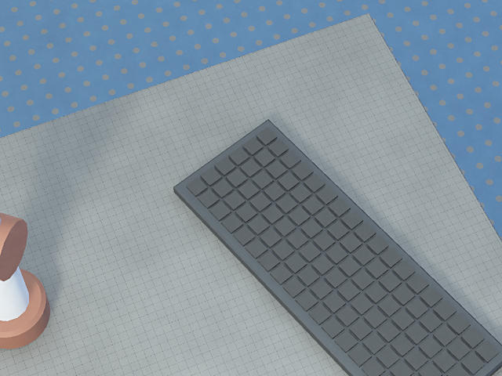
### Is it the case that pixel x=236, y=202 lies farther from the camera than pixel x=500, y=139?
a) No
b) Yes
a

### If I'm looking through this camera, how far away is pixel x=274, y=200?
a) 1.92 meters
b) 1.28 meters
b

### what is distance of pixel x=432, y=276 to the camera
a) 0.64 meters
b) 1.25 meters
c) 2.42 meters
b

